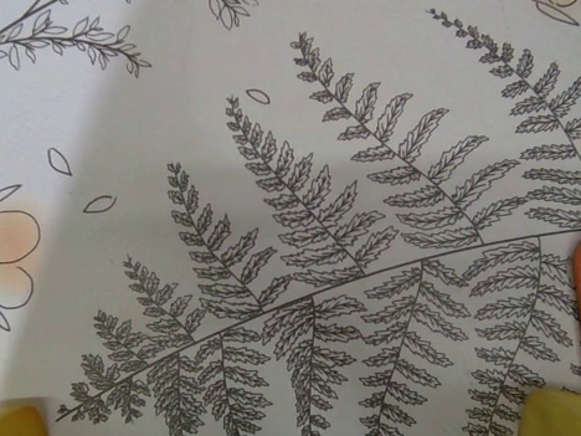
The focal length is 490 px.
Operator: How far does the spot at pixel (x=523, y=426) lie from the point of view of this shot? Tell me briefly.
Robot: 9.2cm, roughly.
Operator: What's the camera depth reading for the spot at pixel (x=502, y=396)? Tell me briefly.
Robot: 9.5cm from the camera.
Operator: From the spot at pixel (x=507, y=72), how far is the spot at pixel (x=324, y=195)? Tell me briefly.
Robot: Roughly 4.6cm.
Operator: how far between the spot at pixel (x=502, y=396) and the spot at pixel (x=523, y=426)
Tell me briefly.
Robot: 0.6cm or so.
